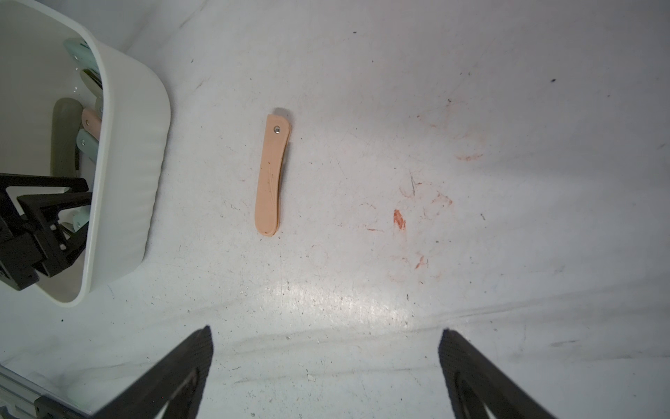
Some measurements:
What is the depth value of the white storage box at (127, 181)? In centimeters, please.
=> 21 cm.
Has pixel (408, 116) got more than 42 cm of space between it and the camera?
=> No.
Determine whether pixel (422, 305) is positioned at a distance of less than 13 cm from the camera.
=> No.
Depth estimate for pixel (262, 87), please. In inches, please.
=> 8 in.
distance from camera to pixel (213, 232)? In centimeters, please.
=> 24 cm.
